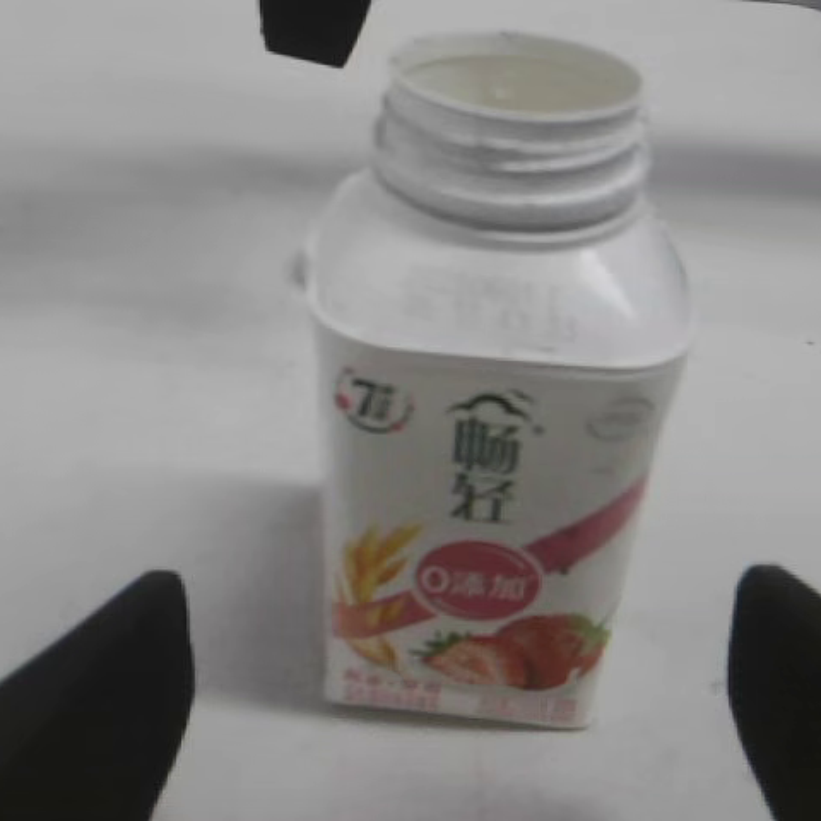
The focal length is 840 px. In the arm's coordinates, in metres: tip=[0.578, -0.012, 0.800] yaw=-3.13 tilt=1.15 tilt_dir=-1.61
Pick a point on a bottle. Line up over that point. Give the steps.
Bottle: pixel (500, 295)
Going straight down, the gripper lands at: (424, 771)
Error right in the image ~ -0.001 m
Error up in the image ~ 0.021 m
Image right, in the arm's axes = (cos(yaw), sin(yaw)) = (cos(-3.13), sin(-3.13)) = (-1.000, -0.012)
Image up, in the arm's axes = (-sin(yaw), cos(yaw)) = (0.012, -1.000)
Move = error right * image right + error up * image up = -0.001 * (-1.000, -0.012) + 0.021 * (0.012, -1.000) = (0.001, -0.021) m
New position = tip + move = (0.578, -0.012) + (0.001, -0.021) = (0.579, -0.033) m
Length of the move = sqrt(0.001**2 + (-0.021)**2) = 0.021 m
Lined up before moving (within 0.02 m)? 0.021 >= 0.02, so no
